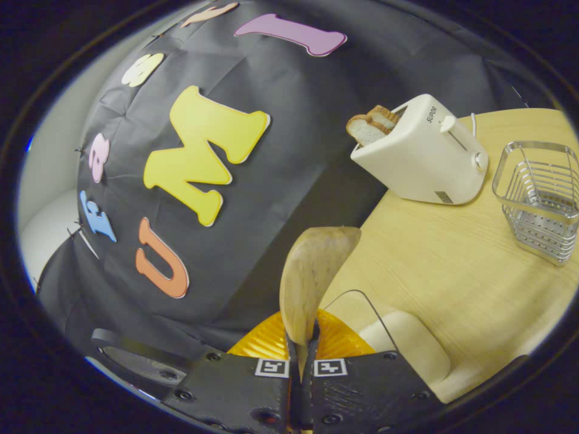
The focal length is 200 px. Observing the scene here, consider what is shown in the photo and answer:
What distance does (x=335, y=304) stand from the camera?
1.254ft

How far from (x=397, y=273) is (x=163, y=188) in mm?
659

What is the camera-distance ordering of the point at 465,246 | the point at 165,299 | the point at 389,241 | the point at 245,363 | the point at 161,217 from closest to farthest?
1. the point at 245,363
2. the point at 465,246
3. the point at 389,241
4. the point at 161,217
5. the point at 165,299

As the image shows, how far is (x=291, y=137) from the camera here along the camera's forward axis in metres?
0.438

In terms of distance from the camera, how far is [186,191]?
51.8 cm

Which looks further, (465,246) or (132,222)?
(132,222)

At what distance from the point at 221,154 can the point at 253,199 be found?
16.1 cm

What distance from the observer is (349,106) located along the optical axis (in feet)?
1.310

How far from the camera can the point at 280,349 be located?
79 millimetres

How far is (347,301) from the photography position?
358mm

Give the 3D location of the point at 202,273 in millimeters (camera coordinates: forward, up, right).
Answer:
(624, -217, -310)

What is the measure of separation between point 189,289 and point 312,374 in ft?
2.543

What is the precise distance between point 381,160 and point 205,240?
533mm

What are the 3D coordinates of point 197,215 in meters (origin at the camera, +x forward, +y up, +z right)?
(0.546, 0.011, -0.273)

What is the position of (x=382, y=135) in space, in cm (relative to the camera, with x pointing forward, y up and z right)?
(29.5, 16.8, 15.9)

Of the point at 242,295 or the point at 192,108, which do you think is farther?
the point at 242,295

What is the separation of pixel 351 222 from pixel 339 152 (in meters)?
0.214

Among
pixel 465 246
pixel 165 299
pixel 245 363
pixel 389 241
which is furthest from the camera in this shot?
pixel 165 299

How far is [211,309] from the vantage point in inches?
27.31

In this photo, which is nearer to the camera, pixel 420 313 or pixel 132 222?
pixel 420 313

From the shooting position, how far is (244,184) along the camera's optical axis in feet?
1.632

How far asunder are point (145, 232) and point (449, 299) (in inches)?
34.03

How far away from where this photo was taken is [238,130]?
43.8cm
